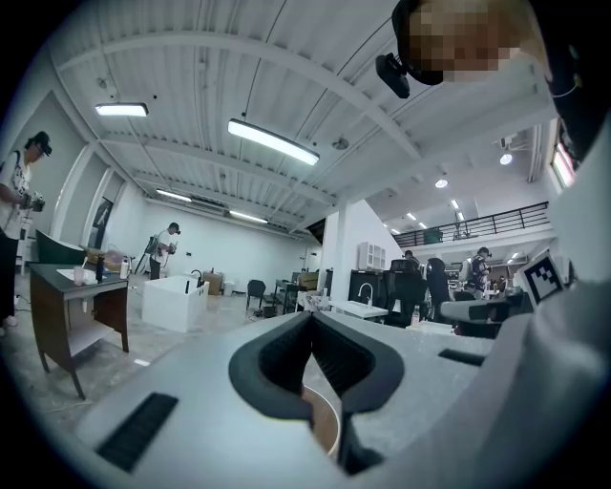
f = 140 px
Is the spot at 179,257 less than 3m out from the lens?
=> No
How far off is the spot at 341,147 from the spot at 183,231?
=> roughly 5.12m
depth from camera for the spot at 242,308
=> Approximately 3.18m.
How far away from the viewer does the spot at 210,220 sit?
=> About 4.35m from the camera.
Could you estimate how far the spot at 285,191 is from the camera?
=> That's 3.17m.
